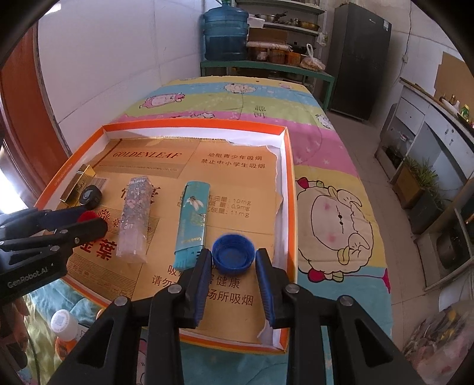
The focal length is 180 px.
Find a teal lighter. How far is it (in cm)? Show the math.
Position in the image: (193, 225)
Opposite edges: (178, 225), (204, 228)
Apparent span = sqrt((204 - 178)**2 + (228 - 225)**2) = 26 px
True span ~ 2.1 cm
Distance = focal length * true span / apparent span = 180 * 2.1 / 26 = 14.5 cm
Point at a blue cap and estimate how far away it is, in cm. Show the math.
Position in the image: (234, 254)
Opposite edges: (233, 233), (233, 275)
Apparent span = 275 - 233 = 42 px
True span ~ 3.0 cm
Distance = focal length * true span / apparent span = 180 * 3.0 / 42 = 12.9 cm
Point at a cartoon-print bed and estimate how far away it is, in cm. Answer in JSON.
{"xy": [340, 165], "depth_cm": 22.1}
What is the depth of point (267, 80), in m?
0.520
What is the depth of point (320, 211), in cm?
17.1
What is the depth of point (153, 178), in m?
0.187
